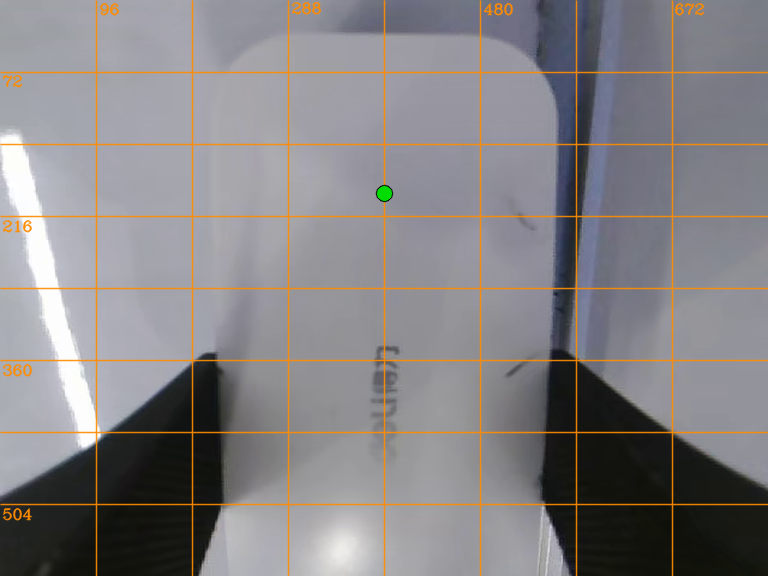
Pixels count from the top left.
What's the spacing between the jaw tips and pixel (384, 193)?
approximately 4.3 centimeters

